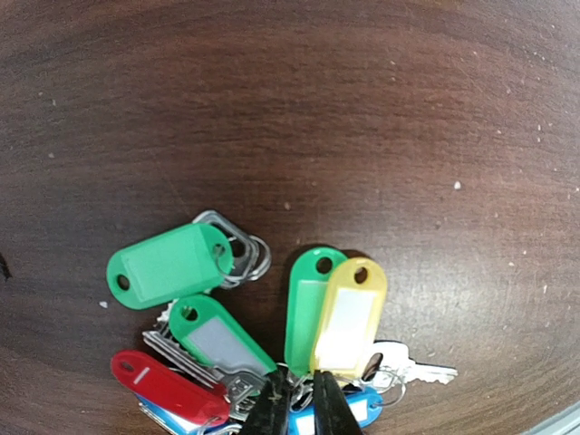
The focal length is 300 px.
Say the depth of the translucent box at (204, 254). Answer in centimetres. I can't see the translucent box here.
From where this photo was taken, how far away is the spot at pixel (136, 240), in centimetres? 9.5 centimetres
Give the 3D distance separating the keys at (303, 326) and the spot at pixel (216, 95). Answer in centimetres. 8.2 centimetres
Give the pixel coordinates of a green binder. I can't find the green binder in this picture.
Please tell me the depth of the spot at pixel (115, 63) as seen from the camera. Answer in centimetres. 8.4 centimetres
